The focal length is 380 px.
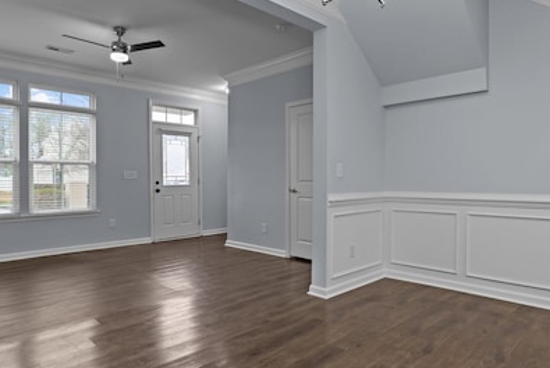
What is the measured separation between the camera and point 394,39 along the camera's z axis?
3678mm

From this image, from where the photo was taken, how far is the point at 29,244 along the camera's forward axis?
552 centimetres

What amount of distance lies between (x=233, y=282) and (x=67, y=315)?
1583mm

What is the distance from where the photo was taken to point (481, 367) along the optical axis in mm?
2239

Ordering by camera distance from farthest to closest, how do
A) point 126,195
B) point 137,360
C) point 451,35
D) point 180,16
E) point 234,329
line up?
point 126,195
point 180,16
point 451,35
point 234,329
point 137,360

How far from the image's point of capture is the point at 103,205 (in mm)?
6270

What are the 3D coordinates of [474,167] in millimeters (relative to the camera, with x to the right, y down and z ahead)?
(1944, -154, 3672)

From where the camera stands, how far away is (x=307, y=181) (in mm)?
5268

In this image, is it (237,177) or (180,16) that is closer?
(180,16)

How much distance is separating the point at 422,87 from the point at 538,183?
1.42m

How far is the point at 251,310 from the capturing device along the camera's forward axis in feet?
10.7

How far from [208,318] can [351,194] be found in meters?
1.83

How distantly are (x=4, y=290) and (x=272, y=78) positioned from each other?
13.8ft

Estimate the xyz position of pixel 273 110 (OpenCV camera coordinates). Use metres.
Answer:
(-0.02, -1.10, 5.75)

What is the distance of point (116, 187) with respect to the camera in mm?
6406

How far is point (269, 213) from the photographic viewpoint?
19.0 feet

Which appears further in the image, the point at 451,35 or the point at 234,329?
the point at 451,35

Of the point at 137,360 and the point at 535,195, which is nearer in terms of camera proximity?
the point at 137,360

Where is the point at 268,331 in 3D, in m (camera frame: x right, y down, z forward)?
(-0.05, 1.09, 2.82)

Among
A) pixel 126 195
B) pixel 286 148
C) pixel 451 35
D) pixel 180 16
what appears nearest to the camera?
pixel 451 35

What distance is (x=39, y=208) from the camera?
5.65 m

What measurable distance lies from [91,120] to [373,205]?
4.67 meters

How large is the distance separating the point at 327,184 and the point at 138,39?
3.01 meters
